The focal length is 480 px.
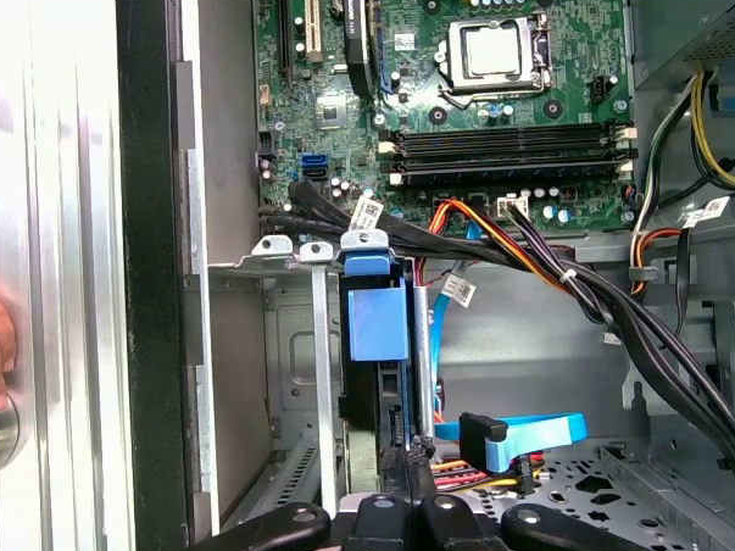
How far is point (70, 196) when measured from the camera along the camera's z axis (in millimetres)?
351

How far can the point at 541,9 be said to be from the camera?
0.315m

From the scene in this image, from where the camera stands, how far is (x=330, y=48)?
0.322 meters

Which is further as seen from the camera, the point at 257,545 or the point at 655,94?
the point at 655,94

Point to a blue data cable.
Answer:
(510,433)

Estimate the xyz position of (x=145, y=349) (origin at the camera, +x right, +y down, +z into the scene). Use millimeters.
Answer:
(-75, 25, 164)

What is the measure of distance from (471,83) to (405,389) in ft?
0.717

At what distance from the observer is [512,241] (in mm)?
259

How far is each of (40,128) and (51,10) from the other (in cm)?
8.8

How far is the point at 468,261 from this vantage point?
0.275 m

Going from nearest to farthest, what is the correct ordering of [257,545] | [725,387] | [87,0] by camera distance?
[257,545]
[725,387]
[87,0]

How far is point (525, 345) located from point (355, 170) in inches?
6.52

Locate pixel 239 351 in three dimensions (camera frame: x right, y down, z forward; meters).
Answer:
(-0.073, 0.043, 0.275)

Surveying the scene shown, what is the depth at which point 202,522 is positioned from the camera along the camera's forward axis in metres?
0.168

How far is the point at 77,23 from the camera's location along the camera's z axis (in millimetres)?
355

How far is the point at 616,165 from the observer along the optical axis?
0.943 ft

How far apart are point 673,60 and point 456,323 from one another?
8.11 inches

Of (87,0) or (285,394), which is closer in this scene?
(285,394)
